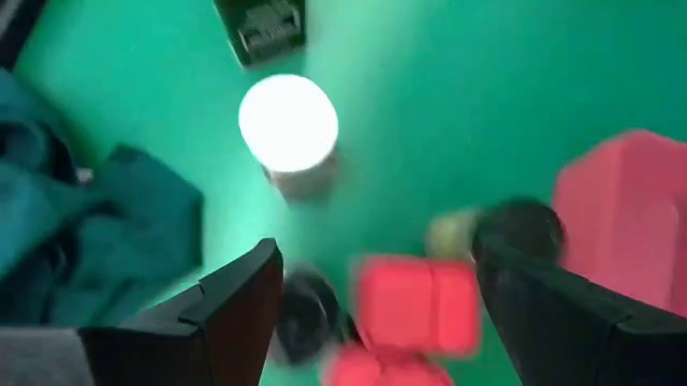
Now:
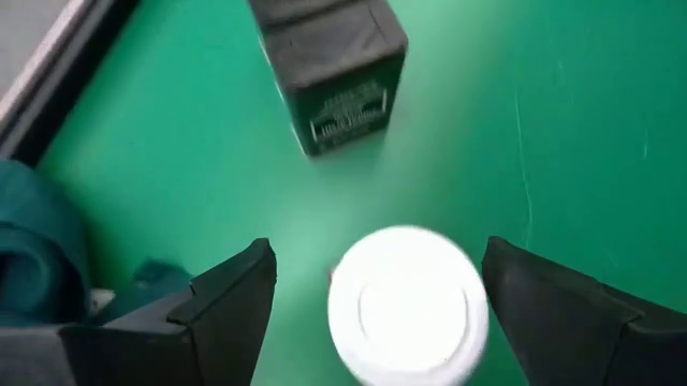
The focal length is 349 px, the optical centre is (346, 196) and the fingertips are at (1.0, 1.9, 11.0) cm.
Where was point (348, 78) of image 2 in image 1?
out of view
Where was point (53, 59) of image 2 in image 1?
out of view
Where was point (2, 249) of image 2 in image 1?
[2, 120]
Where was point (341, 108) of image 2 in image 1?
[262, 20]
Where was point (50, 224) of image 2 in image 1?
[37, 112]
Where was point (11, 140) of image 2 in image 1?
out of view
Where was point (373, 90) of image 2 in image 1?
[284, 6]
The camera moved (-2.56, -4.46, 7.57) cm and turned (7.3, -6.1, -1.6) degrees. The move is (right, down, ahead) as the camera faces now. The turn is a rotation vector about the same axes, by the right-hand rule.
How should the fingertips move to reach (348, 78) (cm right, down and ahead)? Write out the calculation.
Match in image 1: out of view, so can't triangulate
Depth by eye ≈ 15.0 cm
Right of the camera = (x - centre x) × depth / focal length = (348 - 346) × 15.0 / 349 = 0.1 cm
Down from the camera = (y - centre y) × depth / focal length = (78 - 196) × 15.0 / 349 = -5.1 cm
From the fingertips = (right, down, depth) - fingertips = (0.1, -5.1, 15.0) - (1.0, 1.9, 11.0) = (-0.9, -7.0, 4.0) cm
Between the fingers? no
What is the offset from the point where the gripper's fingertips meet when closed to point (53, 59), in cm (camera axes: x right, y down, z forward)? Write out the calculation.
Match in image 1: out of view, so can't triangulate
Depth by eye ≈ 22.1 cm
Right of the camera ≈ -18.9 cm
Down from the camera ≈ -8.8 cm
From the fingertips = (right, down, depth) - fingertips = (-18.9, -8.8, 22.1) - (1.0, 1.9, 11.0) = (-19.9, -10.7, 11.1) cm
Between the fingers? no
